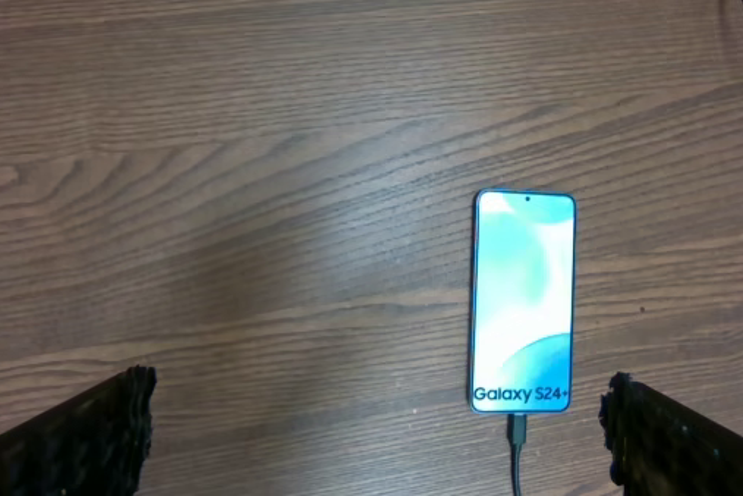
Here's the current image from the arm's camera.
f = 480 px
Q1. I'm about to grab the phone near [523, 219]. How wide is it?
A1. about 74mm

